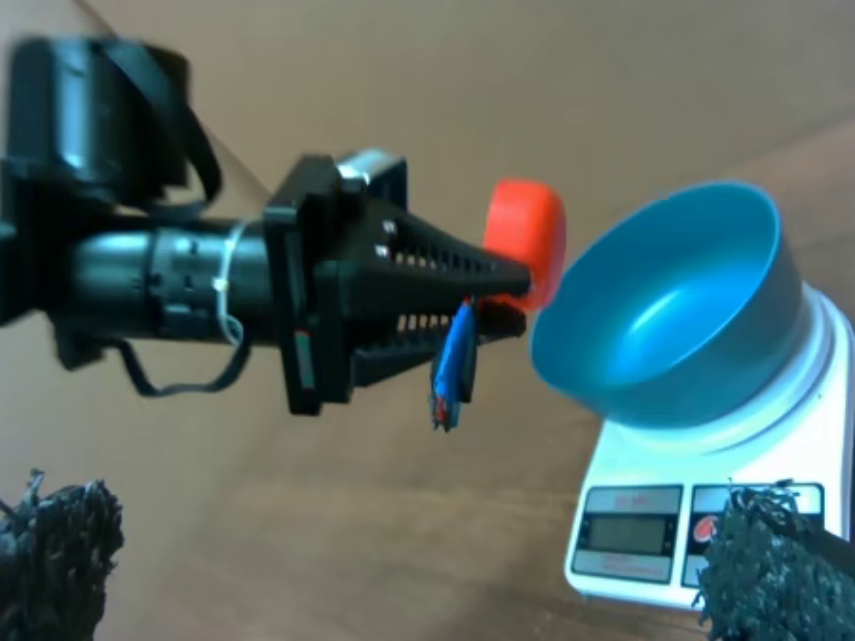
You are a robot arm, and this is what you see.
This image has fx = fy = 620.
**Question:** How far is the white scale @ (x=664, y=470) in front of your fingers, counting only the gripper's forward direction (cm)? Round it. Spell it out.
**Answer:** twenty-one centimetres

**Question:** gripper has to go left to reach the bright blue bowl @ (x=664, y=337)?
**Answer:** no

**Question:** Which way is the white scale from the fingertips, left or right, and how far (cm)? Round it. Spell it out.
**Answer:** right fourteen centimetres

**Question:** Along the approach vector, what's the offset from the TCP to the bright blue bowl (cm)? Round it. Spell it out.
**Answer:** thirty centimetres

